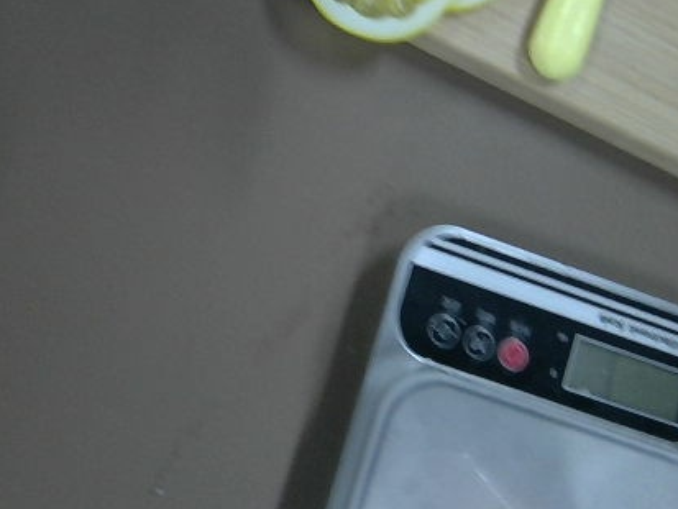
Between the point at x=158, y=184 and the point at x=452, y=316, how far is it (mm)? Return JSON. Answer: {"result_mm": 124}
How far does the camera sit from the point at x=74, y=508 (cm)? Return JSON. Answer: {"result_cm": 28.6}
